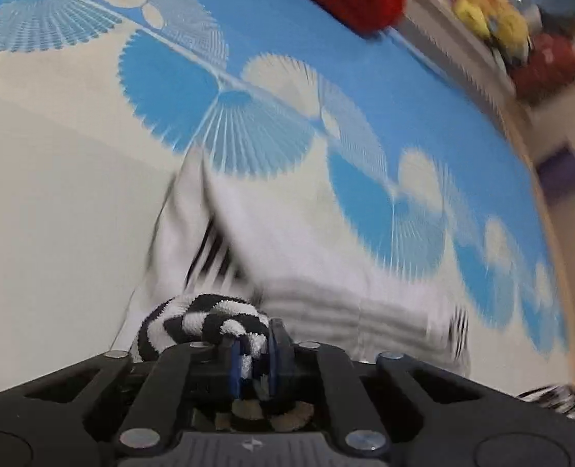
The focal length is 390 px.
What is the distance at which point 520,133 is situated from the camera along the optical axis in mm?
1404

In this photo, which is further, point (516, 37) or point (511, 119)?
point (511, 119)

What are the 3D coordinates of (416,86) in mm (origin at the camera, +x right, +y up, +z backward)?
(322, 360, -851)

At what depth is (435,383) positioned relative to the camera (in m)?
0.081

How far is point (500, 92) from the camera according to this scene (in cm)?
130.8

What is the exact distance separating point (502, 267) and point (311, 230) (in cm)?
56.6

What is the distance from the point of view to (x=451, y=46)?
3.916 ft

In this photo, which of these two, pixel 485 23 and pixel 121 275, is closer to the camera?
pixel 121 275

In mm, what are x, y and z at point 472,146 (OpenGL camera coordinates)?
(501, 233, -925)

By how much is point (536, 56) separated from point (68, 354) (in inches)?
70.52

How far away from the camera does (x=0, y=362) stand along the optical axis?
0.194m

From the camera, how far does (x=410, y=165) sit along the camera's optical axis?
25.53 inches

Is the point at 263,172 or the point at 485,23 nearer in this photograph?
the point at 263,172

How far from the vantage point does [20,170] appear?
0.828ft

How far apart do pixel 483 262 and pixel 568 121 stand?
1.139m

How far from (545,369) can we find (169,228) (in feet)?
3.052

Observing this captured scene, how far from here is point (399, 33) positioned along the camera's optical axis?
95.4 centimetres

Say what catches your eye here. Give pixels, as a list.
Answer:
- striped garment (210, 324)
